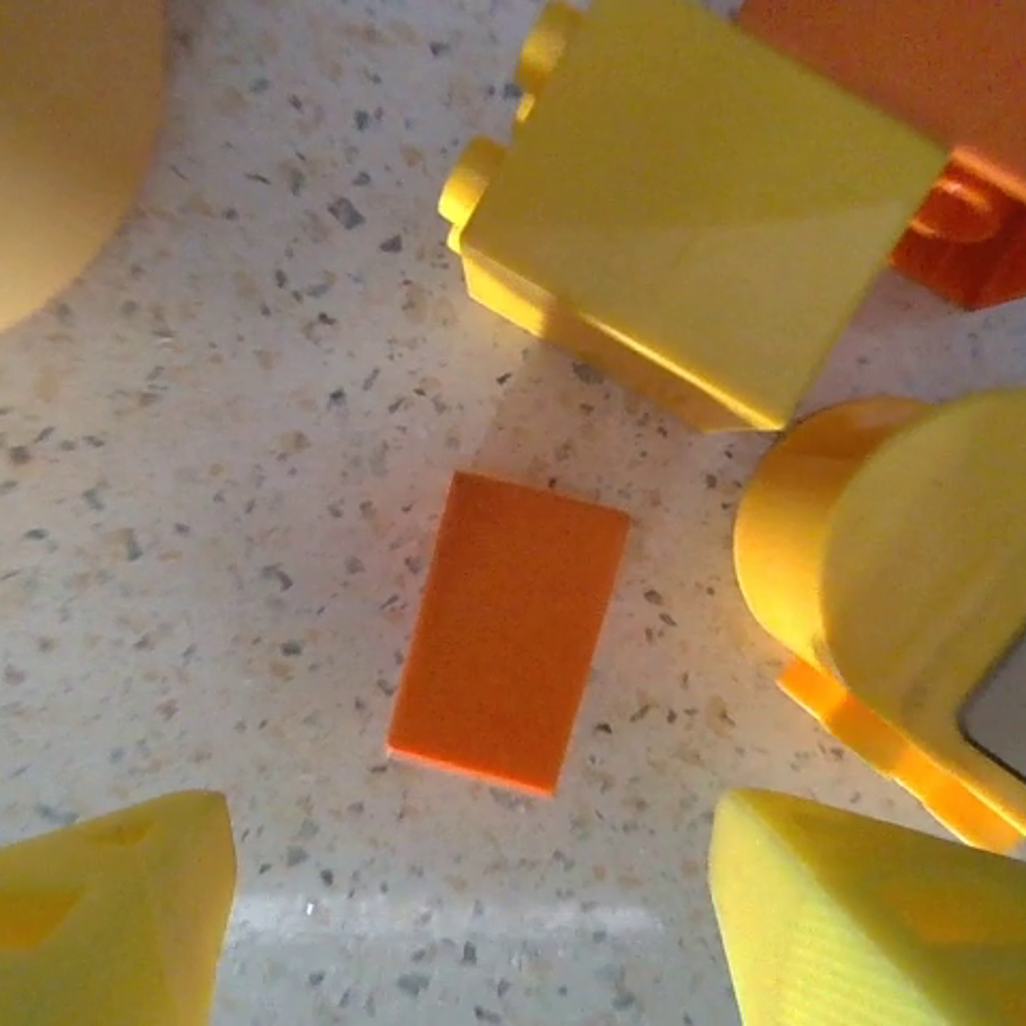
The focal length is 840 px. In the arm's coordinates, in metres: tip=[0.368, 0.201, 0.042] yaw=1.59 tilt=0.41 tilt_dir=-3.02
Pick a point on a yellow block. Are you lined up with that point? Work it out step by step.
Yellow block: at (702, 204)
Going straight down, the gripper lands at: (478, 748)
Gap right in the picture ≈ 0.024 m
Gap up in the picture ≈ 0.067 m
Picture right, in the arm's axes = (cos(yaw), sin(yaw)) = (cos(1.59), sin(1.59)) = (-0.019, 1.000)
Picture up, in the arm's axes = (-sin(yaw), cos(yaw)) = (-1.000, -0.019)
Move = gap right × picture right + gap up × picture up = 0.024 × (-0.019, 1.000) + 0.067 × (-1.000, -0.019) = (-0.067, 0.023) m
Target = tip + move = (0.368, 0.201) + (-0.067, 0.023) = (0.301, 0.224) m
Length of the move = √((-0.067)² + 0.023²) = 0.071 m
Lined up (within 0.02 m)? 0.071 ≥ 0.02, so no
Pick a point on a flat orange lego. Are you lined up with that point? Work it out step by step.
Flat orange lego: at (509, 627)
Going straight down, the gripper lands at: (478, 748)
Gap right in the picture ≈ 0.004 m
Gap up in the picture ≈ 0.024 m
Picture right, in the arm's axes = (cos(yaw), sin(yaw)) = (cos(1.59), sin(1.59)) = (-0.019, 1.000)
Picture up, in the arm's axes = (-sin(yaw), cos(yaw)) = (-1.000, -0.019)
Move = gap right × picture right + gap up × picture up = 0.004 × (-0.019, 1.000) + 0.024 × (-1.000, -0.019) = (-0.024, 0.004) m
Target = tip + move = (0.368, 0.201) + (-0.024, 0.004) = (0.344, 0.205) m
Length of the move = √((-0.024)² + 0.004²) = 0.024 m
Lined up (within 0.02 m)? 0.024 ≥ 0.02, so no
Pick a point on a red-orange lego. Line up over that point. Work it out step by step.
Red-orange lego: at (969, 107)
Going straight down, the gripper lands at: (478, 748)
Gap right in the picture ≈ 0.049 m
Gap up in the picture ≈ 0.075 m
Picture right, in the arm's axes = (cos(yaw), sin(yaw)) = (cos(1.59), sin(1.59)) = (-0.019, 1.000)
Picture up, in the arm's axes = (-sin(yaw), cos(yaw)) = (-1.000, -0.019)
Move = gap right × picture right + gap up × picture up = 0.049 × (-0.019, 1.000) + 0.075 × (-1.000, -0.019) = (-0.076, 0.048) m
Target = tip + move = (0.368, 0.201) + (-0.076, 0.048) = (0.292, 0.249) m
Length of the move = √((-0.076)² + 0.048²) = 0.090 m
Lined up to begin with (within 0.02 m)? 0.090 ≥ 0.02, so no
